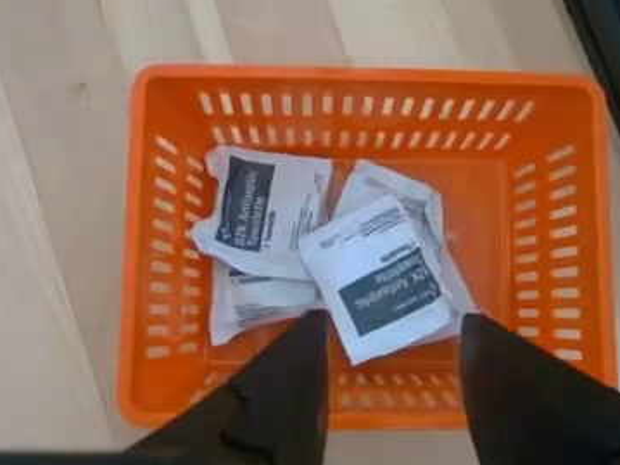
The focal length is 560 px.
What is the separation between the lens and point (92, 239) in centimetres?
23.3

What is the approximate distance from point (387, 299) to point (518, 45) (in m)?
0.133

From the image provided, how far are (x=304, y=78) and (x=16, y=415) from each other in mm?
171

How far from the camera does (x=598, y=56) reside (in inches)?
9.51

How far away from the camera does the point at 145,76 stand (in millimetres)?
183

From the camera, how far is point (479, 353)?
3.79 inches

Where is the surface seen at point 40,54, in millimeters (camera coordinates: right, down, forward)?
(-113, -75, 245)

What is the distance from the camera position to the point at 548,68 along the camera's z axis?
0.807 feet

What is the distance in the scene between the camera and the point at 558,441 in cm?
6.7

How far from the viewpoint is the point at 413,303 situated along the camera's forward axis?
0.206 meters

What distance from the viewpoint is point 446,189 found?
233 millimetres

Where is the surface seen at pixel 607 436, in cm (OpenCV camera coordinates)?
(3.3, 2.3, 6.0)

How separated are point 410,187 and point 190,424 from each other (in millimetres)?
174

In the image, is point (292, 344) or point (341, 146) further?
point (341, 146)

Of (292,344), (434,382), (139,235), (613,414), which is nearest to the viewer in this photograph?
(613,414)

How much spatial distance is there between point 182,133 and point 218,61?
0.187ft

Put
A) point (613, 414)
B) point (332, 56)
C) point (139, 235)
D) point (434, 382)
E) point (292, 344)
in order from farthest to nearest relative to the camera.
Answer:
point (332, 56)
point (434, 382)
point (139, 235)
point (292, 344)
point (613, 414)

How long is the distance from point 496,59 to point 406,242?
0.326 feet

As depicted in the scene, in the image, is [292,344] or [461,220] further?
[461,220]

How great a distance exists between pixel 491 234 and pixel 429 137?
0.049 meters

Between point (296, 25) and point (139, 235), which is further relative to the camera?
point (296, 25)

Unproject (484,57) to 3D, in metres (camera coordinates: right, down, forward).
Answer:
(0.078, -0.077, 0.248)

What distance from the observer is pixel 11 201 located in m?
0.236
